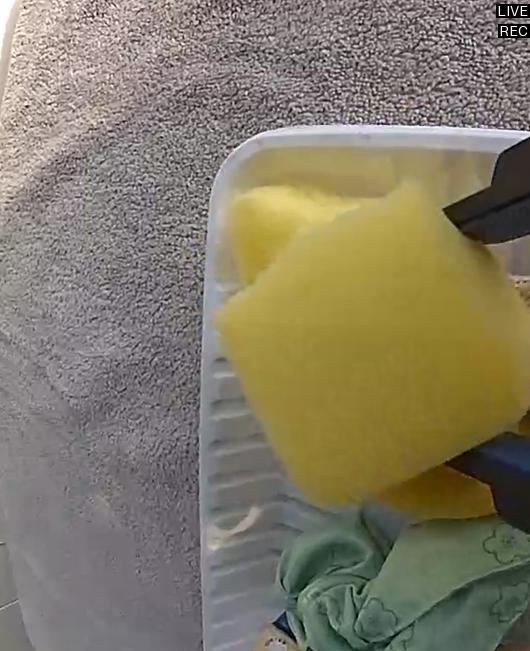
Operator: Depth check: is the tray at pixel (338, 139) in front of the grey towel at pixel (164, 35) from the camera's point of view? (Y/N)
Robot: Y
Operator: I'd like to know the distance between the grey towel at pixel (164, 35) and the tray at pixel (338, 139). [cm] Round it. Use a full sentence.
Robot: The distance of the grey towel at pixel (164, 35) from the tray at pixel (338, 139) is about 13 cm.
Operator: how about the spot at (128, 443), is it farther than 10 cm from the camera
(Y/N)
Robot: Y
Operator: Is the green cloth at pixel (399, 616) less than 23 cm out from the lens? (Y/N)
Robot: Y
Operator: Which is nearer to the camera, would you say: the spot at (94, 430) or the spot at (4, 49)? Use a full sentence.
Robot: Between the spot at (4, 49) and the spot at (94, 430), the nearer to the camera turns out to be the spot at (94, 430).
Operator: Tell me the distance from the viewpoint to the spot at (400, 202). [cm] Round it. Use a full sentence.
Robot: The estimated depth of the spot at (400, 202) from the camera is 11 cm.
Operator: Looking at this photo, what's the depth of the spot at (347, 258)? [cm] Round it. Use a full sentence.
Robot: In camera coordinates, the spot at (347, 258) has a depth of 11 cm.
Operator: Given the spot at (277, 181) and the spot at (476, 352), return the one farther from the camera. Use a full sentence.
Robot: Between the spot at (476, 352) and the spot at (277, 181), the one that lies farther from the camera is the spot at (277, 181).
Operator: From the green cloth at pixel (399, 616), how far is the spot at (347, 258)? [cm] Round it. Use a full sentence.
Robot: The green cloth at pixel (399, 616) and the spot at (347, 258) sit about 10 cm from each other.
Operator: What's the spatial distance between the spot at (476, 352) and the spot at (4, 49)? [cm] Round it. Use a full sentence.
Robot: The spot at (4, 49) lies at a distance from the spot at (476, 352) of about 46 cm.
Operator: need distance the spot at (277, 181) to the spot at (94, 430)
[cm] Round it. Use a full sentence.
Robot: The spot at (277, 181) and the spot at (94, 430) sit about 19 cm from each other.
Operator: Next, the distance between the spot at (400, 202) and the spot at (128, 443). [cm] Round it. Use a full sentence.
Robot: Measured in 3D, the distance from the spot at (400, 202) to the spot at (128, 443) is 21 cm.
